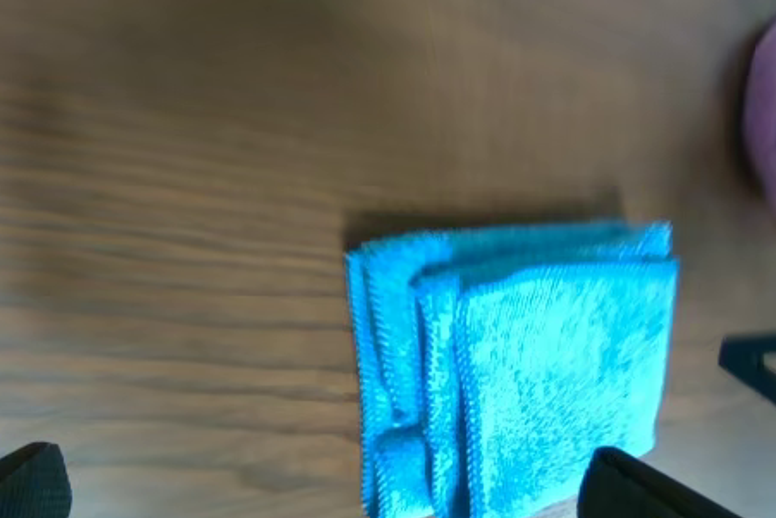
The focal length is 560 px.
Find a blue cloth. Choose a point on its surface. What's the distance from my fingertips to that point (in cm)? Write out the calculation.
Where the fingertips would meet: at (313, 475), depth ≈ 9.5 cm
Blue cloth: at (511, 315), depth ≈ 20.9 cm
Forward = object depth - fingertip depth = 20.9 - 9.5 = 11.4 cm
Right of the fingertips ≈ 7.3 cm
Down from the fingertips ≈ -1.9 cm
Total distance = sqrt(forward^2 + right^2 + down^2) = sqrt(11.4^2 + 7.3^2 + (-1.9)^2) = 13.7 cm
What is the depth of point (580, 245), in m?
0.245
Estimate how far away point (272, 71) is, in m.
0.196
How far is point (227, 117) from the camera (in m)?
0.190
